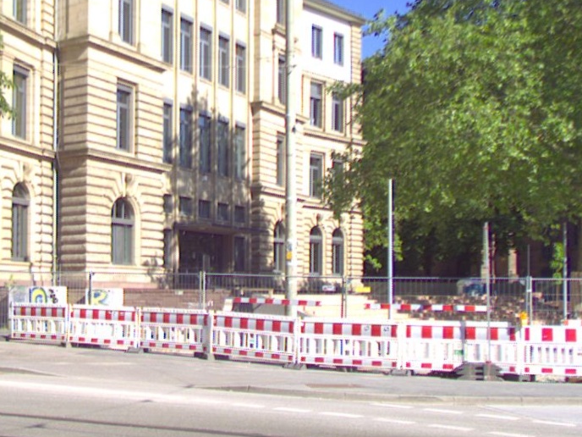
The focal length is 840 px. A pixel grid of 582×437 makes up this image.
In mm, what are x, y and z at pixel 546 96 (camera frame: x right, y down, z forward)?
(7649, -3625, 29282)

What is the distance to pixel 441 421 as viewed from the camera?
1109 cm

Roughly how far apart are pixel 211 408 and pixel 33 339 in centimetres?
1230

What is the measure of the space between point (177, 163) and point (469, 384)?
25876mm

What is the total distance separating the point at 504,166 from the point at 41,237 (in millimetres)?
17219

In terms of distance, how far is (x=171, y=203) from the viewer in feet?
131

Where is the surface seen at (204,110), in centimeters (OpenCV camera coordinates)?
(-437, -529, 4286)

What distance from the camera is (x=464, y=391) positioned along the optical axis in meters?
14.5

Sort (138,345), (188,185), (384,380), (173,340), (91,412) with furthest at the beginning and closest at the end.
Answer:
1. (188,185)
2. (173,340)
3. (138,345)
4. (384,380)
5. (91,412)

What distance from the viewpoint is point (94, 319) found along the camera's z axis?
2138 centimetres

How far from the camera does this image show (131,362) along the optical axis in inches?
740

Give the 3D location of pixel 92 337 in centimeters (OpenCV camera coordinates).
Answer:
(-612, 360, 2577)

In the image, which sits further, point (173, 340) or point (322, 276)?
point (322, 276)

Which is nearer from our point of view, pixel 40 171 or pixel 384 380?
pixel 384 380

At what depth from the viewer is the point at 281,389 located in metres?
13.7

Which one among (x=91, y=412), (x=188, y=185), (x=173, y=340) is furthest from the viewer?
(x=188, y=185)

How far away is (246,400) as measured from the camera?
1274 centimetres

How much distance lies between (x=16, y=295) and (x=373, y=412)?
17.7 meters

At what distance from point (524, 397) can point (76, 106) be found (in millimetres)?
23996

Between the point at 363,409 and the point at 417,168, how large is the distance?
2267 centimetres

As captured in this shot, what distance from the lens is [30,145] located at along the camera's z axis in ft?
107

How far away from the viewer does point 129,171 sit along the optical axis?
1406 inches

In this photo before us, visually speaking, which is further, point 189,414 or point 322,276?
point 322,276
